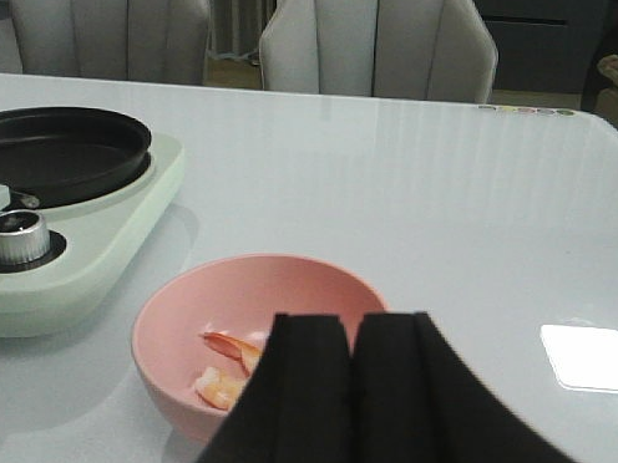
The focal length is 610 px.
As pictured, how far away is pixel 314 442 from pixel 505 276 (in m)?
0.436

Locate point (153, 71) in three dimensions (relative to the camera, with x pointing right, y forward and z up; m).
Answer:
(-0.400, 1.589, 0.414)

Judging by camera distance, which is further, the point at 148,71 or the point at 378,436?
the point at 148,71

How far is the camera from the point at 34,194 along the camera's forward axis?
0.422 meters

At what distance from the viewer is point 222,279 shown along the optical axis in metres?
0.378

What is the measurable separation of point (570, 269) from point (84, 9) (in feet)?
4.733

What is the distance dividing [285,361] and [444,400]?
26mm

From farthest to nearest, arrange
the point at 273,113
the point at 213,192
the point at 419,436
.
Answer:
1. the point at 273,113
2. the point at 213,192
3. the point at 419,436

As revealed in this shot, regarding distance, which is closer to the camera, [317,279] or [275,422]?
[275,422]

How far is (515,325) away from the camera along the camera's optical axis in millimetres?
433

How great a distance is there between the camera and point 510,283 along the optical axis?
0.481 meters

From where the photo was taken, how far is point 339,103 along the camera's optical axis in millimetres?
876

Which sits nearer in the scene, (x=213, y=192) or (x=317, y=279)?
(x=317, y=279)

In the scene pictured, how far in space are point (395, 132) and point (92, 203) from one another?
0.441 metres

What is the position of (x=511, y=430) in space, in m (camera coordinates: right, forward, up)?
(0.026, 0.081, -0.026)

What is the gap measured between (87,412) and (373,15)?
1.130 meters

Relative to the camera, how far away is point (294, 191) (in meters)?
0.613

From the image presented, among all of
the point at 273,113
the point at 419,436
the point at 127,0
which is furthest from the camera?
the point at 127,0

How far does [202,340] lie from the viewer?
1.223ft

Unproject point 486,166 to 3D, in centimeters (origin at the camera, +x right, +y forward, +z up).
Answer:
(20.4, 69.3, 7.5)

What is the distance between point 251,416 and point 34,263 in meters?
0.321

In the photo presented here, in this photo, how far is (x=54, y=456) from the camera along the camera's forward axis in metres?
0.328

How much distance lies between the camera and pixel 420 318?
0.113 m
